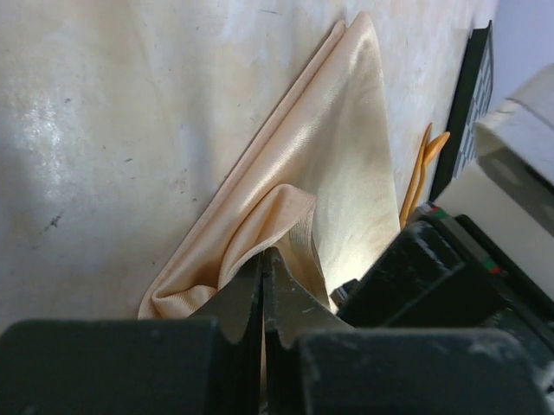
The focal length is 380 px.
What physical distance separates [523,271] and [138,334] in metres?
0.134

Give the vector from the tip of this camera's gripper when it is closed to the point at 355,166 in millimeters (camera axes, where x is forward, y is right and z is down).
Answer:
(71, 51, -43)

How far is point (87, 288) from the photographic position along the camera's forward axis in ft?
0.303

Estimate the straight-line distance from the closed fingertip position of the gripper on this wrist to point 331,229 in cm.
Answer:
8.1

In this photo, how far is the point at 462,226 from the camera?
139mm

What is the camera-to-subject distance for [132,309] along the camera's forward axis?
107mm

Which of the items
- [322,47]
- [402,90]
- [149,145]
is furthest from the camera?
[402,90]

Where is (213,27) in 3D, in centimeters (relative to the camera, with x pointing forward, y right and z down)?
(10.8, -1.9, -5.3)

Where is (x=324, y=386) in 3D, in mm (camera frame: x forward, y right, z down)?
(30, 4, 15)

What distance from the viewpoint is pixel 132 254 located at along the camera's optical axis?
0.335 ft

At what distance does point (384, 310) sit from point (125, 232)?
0.096 m

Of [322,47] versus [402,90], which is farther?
[402,90]

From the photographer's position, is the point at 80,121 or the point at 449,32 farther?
the point at 449,32

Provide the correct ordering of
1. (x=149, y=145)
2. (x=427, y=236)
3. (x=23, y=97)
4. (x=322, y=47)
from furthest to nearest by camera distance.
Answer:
(x=322, y=47)
(x=427, y=236)
(x=149, y=145)
(x=23, y=97)

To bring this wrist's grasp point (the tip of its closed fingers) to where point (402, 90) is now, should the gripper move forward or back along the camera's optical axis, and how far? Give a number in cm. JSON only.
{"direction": "forward", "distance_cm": 13.5}

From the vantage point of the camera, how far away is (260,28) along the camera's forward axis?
0.127 meters

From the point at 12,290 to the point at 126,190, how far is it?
0.111 ft

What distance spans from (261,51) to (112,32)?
5.9 cm

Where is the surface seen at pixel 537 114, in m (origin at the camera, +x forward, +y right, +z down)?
(0.093, 0.064, -0.023)

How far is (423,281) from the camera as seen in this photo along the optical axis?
130 millimetres

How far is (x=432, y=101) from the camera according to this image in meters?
0.384

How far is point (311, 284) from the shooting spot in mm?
188

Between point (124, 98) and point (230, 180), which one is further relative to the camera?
point (230, 180)

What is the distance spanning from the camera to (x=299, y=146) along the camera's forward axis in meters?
0.155

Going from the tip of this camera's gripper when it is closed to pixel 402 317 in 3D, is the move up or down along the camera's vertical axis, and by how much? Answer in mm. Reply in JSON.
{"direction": "down", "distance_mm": 20}

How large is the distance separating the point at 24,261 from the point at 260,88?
9.2cm

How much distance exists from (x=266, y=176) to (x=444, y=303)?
7.6cm
